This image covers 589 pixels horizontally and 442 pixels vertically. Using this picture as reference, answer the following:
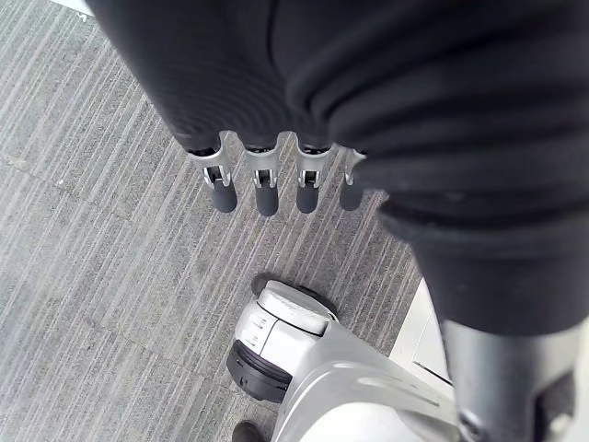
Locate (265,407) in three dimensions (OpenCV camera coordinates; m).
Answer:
(-0.081, 0.378, 0.593)

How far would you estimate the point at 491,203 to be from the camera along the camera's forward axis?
0.198ft

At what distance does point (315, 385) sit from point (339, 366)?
25mm

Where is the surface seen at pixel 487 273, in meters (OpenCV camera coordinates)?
(0.044, 0.010, 0.067)

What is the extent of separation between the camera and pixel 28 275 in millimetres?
605

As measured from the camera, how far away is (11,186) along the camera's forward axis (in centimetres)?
62.3

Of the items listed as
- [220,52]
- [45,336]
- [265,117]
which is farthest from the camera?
[45,336]

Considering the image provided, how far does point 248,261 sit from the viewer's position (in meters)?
0.622

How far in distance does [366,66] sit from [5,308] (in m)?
0.880

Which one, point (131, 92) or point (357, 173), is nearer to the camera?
point (357, 173)

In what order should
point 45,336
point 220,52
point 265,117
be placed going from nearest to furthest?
point 220,52, point 265,117, point 45,336

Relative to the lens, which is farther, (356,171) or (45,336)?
(45,336)

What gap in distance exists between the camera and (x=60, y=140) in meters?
0.638

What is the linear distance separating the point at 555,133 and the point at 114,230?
736 millimetres

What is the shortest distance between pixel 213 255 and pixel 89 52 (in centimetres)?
57.8

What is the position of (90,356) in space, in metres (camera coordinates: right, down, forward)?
(-0.456, 0.272, 0.594)

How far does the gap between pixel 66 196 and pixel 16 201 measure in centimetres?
11.5

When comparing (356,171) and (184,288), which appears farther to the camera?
(184,288)

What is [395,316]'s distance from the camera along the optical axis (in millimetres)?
612

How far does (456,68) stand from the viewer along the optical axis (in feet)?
0.168

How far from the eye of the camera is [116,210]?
2.051 feet

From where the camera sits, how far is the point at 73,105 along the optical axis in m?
0.648

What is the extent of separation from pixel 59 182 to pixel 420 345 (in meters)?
0.829
